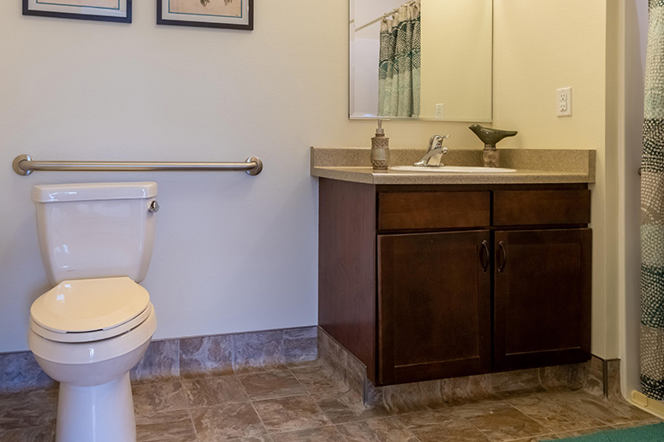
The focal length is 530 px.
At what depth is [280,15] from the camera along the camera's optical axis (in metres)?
2.26

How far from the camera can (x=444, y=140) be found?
2.32m

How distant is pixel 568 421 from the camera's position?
196 centimetres

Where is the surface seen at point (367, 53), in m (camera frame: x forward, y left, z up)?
(2.39, -0.14, 0.74)

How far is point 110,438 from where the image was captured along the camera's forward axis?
4.73 feet

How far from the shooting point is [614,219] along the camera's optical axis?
2124 mm

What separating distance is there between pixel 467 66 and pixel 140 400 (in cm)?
203

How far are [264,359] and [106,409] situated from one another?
3.13 ft

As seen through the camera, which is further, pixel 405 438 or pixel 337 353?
pixel 337 353

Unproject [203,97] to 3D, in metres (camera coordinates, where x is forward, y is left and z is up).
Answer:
(2.15, 0.54, 0.51)

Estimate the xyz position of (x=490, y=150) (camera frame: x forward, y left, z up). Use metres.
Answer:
(2.48, -0.68, 0.31)

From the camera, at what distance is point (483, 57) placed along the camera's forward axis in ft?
8.56

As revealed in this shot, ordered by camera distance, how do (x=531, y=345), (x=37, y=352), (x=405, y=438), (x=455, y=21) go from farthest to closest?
(x=455, y=21) > (x=531, y=345) > (x=405, y=438) > (x=37, y=352)

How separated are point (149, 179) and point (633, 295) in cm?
187

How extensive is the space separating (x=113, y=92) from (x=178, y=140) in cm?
32

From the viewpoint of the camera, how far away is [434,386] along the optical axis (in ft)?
6.75

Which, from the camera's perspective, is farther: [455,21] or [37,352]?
[455,21]

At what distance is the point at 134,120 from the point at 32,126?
0.39 meters

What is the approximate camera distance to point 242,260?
2277 millimetres

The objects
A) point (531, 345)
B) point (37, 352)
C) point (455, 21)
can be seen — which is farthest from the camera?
point (455, 21)

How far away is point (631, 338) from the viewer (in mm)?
2129

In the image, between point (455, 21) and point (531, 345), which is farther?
point (455, 21)

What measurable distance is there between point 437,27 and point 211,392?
187 cm
